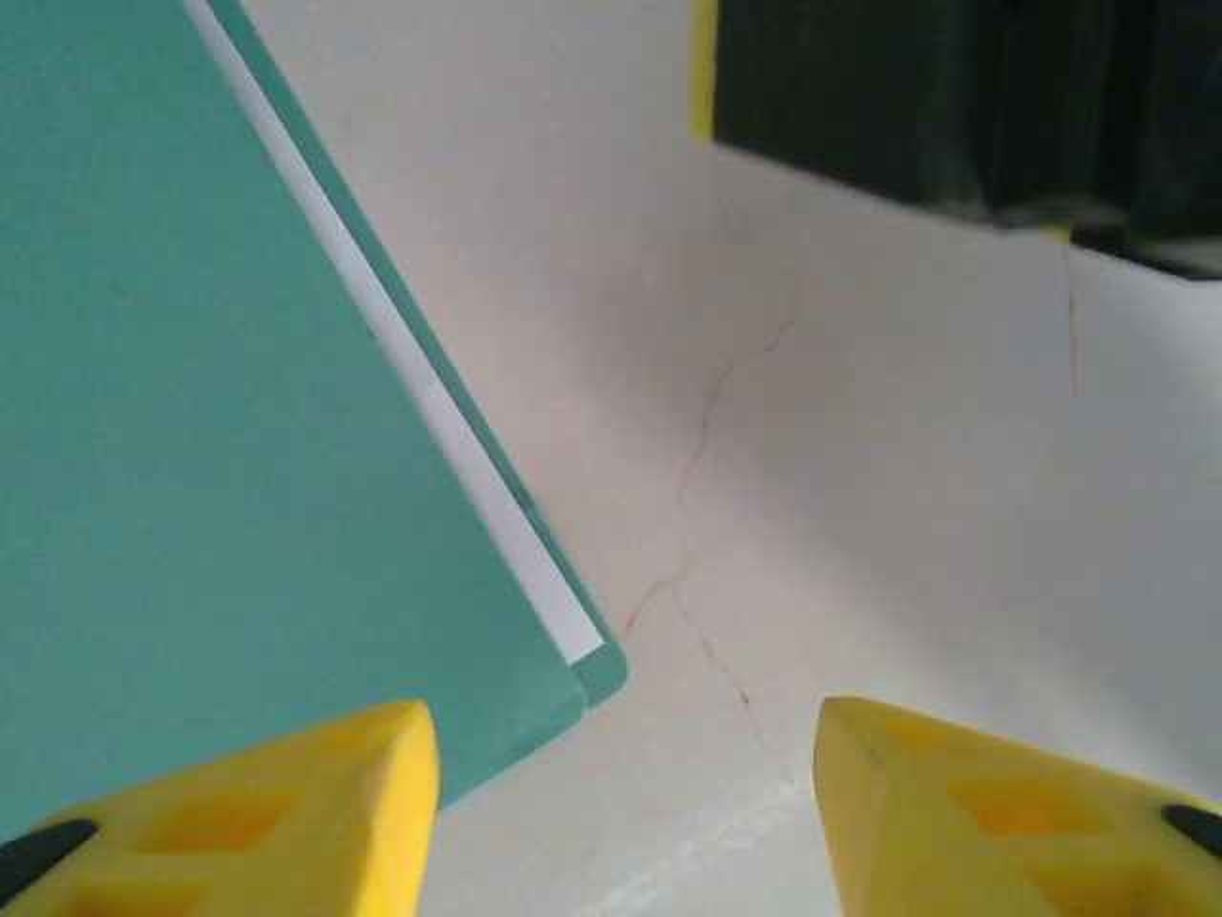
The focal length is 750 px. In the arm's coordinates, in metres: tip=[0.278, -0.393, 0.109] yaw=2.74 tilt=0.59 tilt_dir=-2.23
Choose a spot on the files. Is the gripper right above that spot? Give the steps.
Files: pixel (478, 516)
Going straight down, the gripper lands at: (564, 647)
Gap right in the image ≈ -0.021 m
Gap up in the image ≈ 0.031 m
Image right, in the arm's axes = (cos(yaw), sin(yaw)) = (cos(2.74), sin(2.74)) = (-0.920, 0.391)
Image up, in the arm's axes = (-sin(yaw), cos(yaw)) = (-0.391, -0.920)
Move = gap right · image right + gap up · image up = -0.021 · (-0.920, 0.391) + 0.031 · (-0.391, -0.920) = (0.007, -0.037) m
New position = tip + move = (0.278, -0.393) + (0.007, -0.037) = (0.285, -0.430) m
Length of the move = √(0.007² + (-0.037)²) = 0.038 m
Lined up (within 0.02 m)? 0.038 ≥ 0.02, so no
